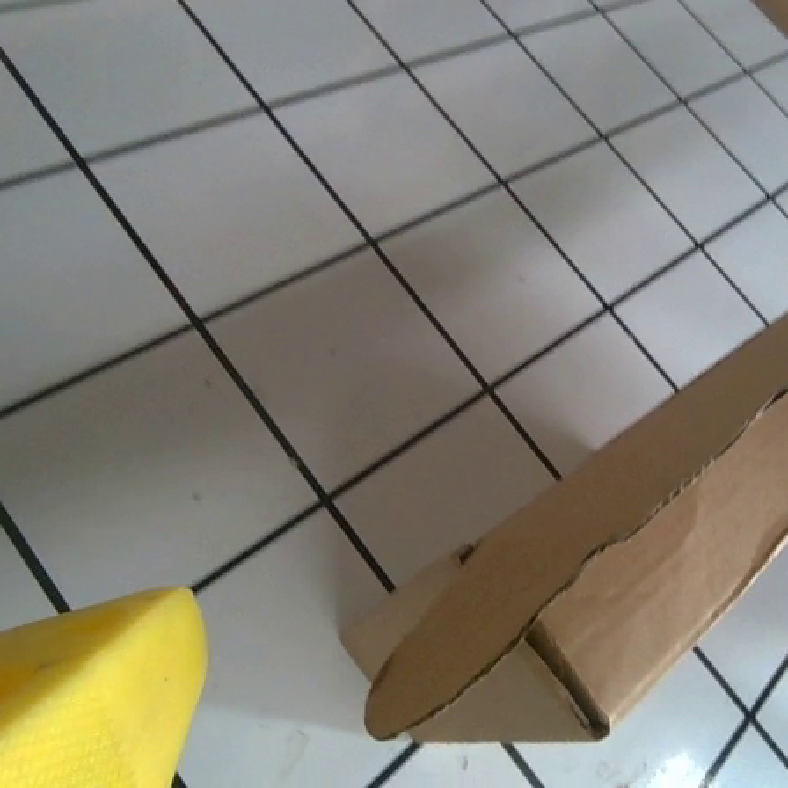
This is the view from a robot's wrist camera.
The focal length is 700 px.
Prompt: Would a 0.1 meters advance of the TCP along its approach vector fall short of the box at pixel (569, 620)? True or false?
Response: false

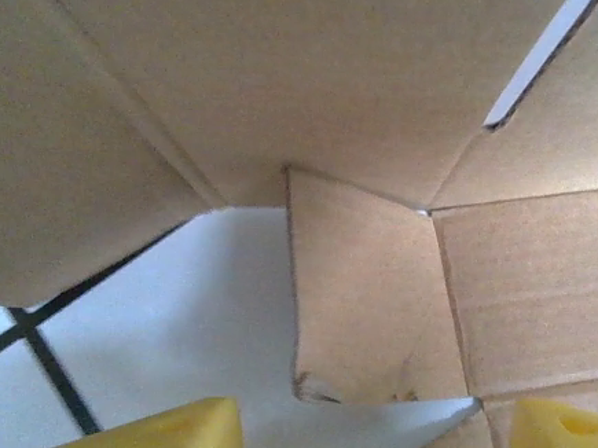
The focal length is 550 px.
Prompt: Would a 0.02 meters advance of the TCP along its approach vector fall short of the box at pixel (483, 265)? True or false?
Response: true

